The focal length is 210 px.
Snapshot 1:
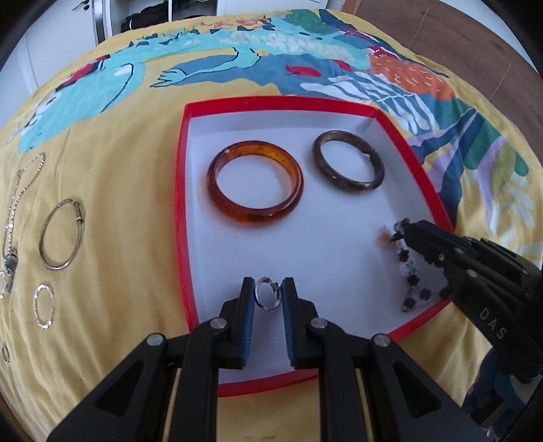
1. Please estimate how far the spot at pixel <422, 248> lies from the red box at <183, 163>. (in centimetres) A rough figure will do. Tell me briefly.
Roughly 18 cm in a straight line.
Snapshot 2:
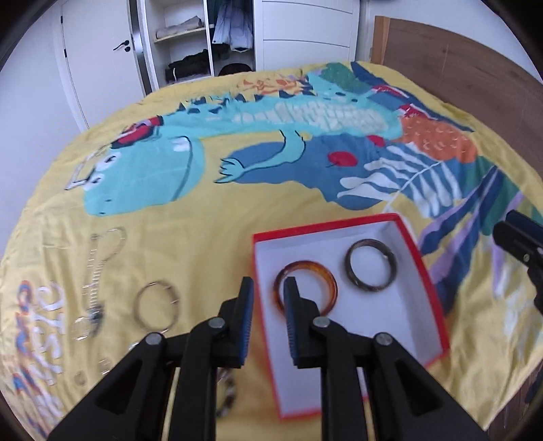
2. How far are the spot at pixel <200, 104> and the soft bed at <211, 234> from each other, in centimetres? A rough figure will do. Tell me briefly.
Best guess: 52 cm.
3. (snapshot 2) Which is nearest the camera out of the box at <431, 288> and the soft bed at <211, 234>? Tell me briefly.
It looks like the box is nearer.
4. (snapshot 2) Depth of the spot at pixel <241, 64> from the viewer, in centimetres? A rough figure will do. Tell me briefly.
I'd estimate 135 cm.
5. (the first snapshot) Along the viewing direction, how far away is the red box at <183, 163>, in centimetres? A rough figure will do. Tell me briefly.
13 cm or so.
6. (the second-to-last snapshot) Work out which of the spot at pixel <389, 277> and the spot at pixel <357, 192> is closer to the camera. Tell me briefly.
the spot at pixel <389, 277>
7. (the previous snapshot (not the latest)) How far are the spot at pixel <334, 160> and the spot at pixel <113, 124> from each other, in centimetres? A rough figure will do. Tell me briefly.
approx 25 cm
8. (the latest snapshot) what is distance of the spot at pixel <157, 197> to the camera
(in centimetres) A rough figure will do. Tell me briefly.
Maybe 33 cm.
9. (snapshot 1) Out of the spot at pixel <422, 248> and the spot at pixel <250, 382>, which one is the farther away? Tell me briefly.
The spot at pixel <422, 248>, by depth.
